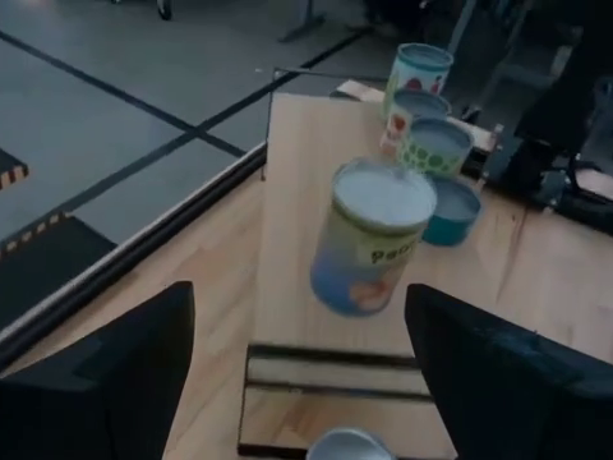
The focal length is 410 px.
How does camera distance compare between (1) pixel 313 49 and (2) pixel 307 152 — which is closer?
(2) pixel 307 152

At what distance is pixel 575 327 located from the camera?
538 mm

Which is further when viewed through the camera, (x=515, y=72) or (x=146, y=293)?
(x=515, y=72)

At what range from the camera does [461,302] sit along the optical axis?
0.097 metres

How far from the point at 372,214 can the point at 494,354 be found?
17.9 cm

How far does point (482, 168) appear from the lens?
73.8 cm

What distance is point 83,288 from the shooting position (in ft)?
1.458

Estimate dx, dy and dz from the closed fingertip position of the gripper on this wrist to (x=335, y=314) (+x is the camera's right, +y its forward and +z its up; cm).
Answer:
(2.1, 20.5, -4.4)

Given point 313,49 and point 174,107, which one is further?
point 313,49

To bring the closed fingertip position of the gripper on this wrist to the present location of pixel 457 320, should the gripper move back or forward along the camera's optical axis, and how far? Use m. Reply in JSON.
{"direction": "back", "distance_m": 0.023}

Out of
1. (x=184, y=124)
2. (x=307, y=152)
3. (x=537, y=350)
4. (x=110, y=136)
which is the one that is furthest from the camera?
(x=184, y=124)

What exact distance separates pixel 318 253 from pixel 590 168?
2.494 ft

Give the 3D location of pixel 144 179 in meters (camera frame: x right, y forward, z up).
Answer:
(-0.769, 1.908, 0.240)

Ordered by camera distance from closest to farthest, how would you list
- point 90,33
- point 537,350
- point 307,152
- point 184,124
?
point 537,350, point 307,152, point 184,124, point 90,33

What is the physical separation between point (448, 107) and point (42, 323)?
0.488 m

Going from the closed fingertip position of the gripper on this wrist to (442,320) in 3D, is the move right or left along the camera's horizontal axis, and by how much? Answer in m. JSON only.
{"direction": "right", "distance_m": 0.029}

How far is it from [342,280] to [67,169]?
6.502 feet

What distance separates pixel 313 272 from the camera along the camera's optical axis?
32.0cm

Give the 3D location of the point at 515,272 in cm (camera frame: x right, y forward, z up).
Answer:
(28.4, 58.9, -5.9)

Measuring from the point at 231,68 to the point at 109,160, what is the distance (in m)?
1.284

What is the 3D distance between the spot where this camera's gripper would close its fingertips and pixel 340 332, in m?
0.203

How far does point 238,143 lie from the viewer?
2.226 metres

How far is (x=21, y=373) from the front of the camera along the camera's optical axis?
0.057 metres

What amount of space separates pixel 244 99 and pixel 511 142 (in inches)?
82.59

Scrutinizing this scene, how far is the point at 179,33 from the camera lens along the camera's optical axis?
3.168 meters

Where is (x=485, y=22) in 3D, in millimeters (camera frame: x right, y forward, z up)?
(1322, 3180, 1539)

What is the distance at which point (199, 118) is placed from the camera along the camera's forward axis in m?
2.367
